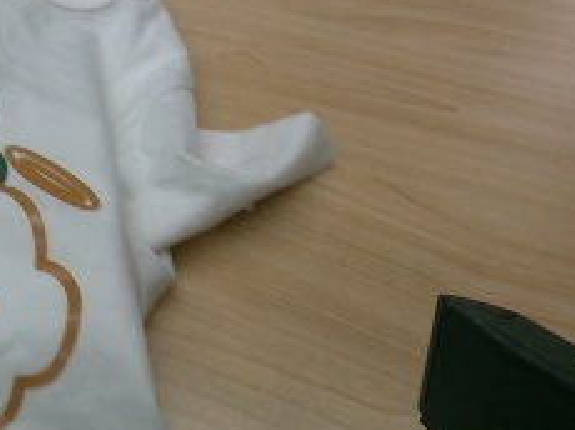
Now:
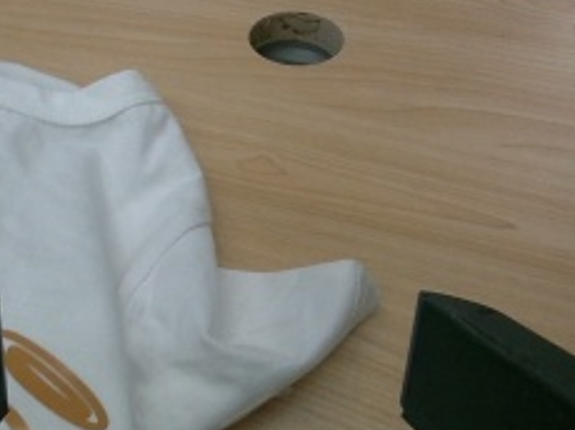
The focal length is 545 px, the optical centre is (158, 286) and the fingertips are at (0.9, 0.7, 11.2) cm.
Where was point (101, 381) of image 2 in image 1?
[95, 181]
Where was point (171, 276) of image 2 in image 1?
[157, 117]
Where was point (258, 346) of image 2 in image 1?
[228, 168]
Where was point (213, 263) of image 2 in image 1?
[194, 117]
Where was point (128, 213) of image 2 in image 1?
[122, 82]
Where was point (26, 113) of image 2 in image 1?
out of view
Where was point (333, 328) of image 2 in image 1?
[293, 160]
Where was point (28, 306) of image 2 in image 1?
[37, 129]
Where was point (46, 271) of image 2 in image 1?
[52, 105]
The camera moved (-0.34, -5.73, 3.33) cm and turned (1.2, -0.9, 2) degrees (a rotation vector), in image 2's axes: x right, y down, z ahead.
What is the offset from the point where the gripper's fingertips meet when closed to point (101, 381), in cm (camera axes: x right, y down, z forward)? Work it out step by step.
In image 1: (95, 181)
Lens distortion: small
Corrected for the turn = (95, 181) rotated by (-1.2, 0.9, -2) degrees = (100, 195)
Shift in y = 195 - 381 = -186 px
Pixels from centre = 195 - 286 = -91 px
Depth = (focal length * move down - pixels from centre * move ahead) / shift = (545 * (-5.73) - (-91) * 3.33) / (-186) = (-3122.85 - (-303.03)) / (-186) = -2819.82 / (-186) = 15.2 cm
Right of the camera = (x - centre x) * depth / focal length = (101 - 158) * 15.2 / 545 = -1.6 cm
Down from the camera = (y - centre y) * depth / focal length = (381 - 286) * 15.2 / 545 = 2.6 cm
From the fingertips = (right, down, depth) - fingertips = (-1.6, 2.6, 15.2) - (0.9, 0.7, 11.2) = (-2.5, 1.9, 4.0) cm
Between the fingers? no
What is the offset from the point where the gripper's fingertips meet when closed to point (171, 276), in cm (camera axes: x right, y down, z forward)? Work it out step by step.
In image 1: (157, 117)
Lens distortion: small
Corrected for the turn = (157, 117) rotated by (-1.2, 0.9, -2) degrees = (160, 129)
Shift in y = 129 - 276 = -147 px
Pixels from centre = 129 - 286 = -157 px
Depth = (focal length * move down - pixels from centre * move ahead) / shift = (545 * (-5.73) - (-157) * 3.33) / (-147) = (-3122.85 - (-522.81)) / (-147) = -2600.04 / (-147) = 17.7 cm
Right of the camera = (x - centre x) * depth / focal length = (171 - 158) * 17.7 / 545 = 0.4 cm
Down from the camera = (y - centre y) * depth / focal length = (276 - 286) * 17.7 / 545 = -0.3 cm
From the fingertips = (right, down, depth) - fingertips = (0.4, -0.3, 17.7) - (0.9, 0.7, 11.2) = (-0.5, -1.0, 6.5) cm
Between the fingers? no
